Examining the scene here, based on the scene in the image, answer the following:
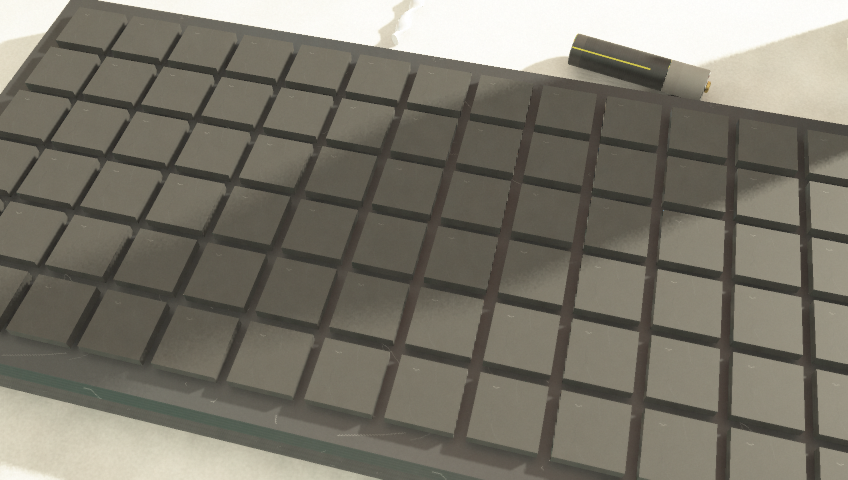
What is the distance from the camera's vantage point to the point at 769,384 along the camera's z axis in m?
0.179

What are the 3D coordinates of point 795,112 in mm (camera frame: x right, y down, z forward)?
(119, -41, 248)

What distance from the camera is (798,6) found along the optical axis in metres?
0.276

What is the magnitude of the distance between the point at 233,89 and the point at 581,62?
11.1 cm

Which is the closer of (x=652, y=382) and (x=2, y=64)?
(x=652, y=382)

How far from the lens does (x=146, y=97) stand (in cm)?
23.0

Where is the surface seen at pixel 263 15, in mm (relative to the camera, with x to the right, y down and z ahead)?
(-57, -79, 275)

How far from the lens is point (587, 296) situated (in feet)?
0.631

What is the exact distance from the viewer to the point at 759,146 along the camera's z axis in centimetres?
21.9

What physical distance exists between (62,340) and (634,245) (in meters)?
0.144

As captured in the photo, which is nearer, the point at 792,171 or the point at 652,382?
the point at 652,382

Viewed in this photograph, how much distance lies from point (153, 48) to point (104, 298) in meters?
0.089

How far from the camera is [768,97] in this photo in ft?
0.827

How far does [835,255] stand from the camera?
199mm

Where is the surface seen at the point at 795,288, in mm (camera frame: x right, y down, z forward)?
(93, 12, 195)

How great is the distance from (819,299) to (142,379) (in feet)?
0.548

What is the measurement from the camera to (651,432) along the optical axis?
0.173m

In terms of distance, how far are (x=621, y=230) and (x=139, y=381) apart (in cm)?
12.6

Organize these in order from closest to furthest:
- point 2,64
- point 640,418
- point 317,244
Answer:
point 640,418 < point 317,244 < point 2,64

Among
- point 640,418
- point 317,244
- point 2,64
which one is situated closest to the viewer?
point 640,418

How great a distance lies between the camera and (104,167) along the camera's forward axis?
0.216m

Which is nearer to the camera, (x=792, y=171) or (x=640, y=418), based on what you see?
(x=640, y=418)
